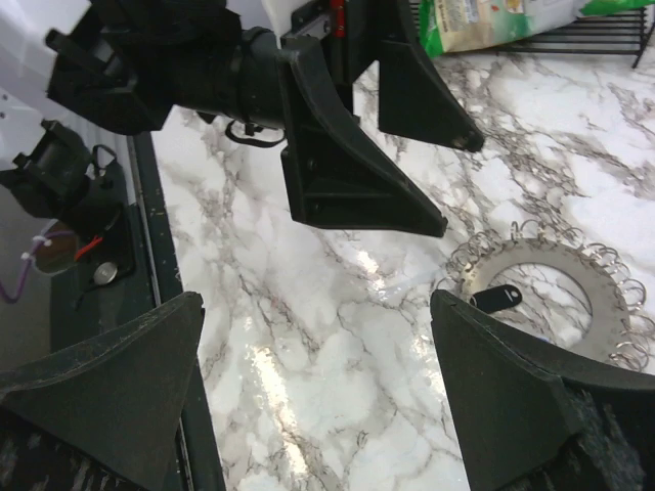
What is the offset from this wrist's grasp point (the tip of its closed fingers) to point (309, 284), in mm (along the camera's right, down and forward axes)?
(-15, 19, 267)

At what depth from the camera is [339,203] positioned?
23.3cm

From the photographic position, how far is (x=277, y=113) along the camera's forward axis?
0.789 feet

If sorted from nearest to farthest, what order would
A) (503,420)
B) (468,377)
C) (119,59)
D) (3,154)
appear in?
(503,420), (468,377), (119,59), (3,154)

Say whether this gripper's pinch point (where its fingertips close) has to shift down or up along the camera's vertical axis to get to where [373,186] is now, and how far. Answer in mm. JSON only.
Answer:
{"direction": "up", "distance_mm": 52}

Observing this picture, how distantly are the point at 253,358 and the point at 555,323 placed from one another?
276mm

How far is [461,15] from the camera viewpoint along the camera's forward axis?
18.26 inches

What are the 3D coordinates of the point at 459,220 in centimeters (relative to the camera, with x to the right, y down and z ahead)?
(13.3, -2.8, 41.3)

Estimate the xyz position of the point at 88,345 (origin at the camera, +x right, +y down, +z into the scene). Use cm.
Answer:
(-5.7, 2.3, 9.3)

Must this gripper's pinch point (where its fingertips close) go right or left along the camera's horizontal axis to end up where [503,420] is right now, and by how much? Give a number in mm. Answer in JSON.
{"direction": "right", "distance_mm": 44}

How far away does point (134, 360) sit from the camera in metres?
0.096

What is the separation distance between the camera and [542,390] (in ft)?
0.233

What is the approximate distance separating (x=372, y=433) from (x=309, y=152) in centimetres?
24.4

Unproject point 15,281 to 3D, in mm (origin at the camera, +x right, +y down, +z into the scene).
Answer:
(-405, 44, 511)

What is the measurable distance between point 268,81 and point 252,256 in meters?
0.248

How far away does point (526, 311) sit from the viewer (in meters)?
0.355

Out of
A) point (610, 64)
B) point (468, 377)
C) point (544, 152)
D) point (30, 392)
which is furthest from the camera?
point (610, 64)

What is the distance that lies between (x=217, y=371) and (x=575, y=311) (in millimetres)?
333

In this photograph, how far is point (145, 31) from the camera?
22.5cm

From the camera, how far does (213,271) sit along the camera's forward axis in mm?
451

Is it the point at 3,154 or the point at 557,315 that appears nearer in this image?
the point at 557,315

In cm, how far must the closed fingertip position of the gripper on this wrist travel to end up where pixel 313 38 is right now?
11.5

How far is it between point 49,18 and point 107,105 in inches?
2.18

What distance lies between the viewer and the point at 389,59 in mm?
261

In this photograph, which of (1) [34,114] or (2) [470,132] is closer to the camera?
(2) [470,132]

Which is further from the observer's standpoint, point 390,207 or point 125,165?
point 125,165

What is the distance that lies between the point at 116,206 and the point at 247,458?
0.355 meters
